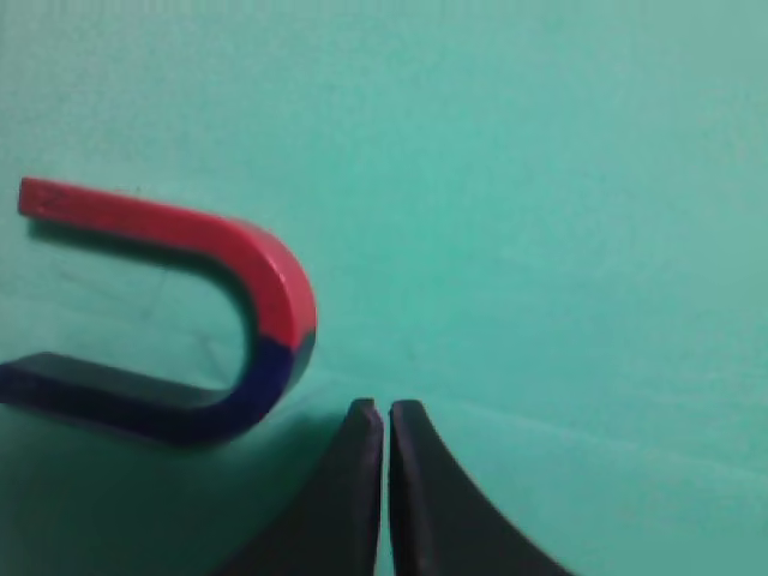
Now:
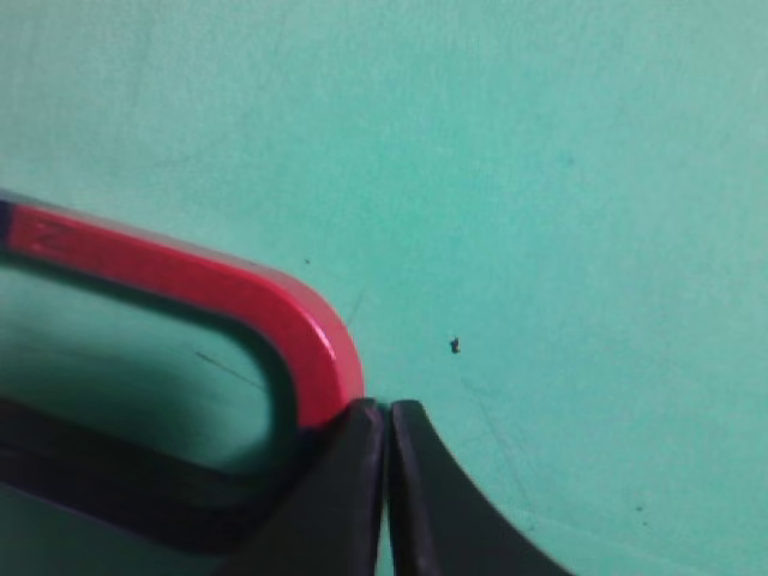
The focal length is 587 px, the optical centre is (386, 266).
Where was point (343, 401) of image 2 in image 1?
moved
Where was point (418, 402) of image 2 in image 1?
on the gripper
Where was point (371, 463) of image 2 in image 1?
on the gripper
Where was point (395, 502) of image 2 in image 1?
on the gripper
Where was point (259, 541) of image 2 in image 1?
on the gripper
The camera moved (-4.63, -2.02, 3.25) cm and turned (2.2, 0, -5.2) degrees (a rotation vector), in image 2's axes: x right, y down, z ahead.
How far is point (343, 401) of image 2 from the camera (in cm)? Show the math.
Match in image 1: it moved, so can't triangulate
Depth by eye ≈ 11.1 cm
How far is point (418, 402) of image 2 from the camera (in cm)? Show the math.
Match in image 1: it moves with the camera, so can't triangulate
Depth by eye ≈ 11.4 cm
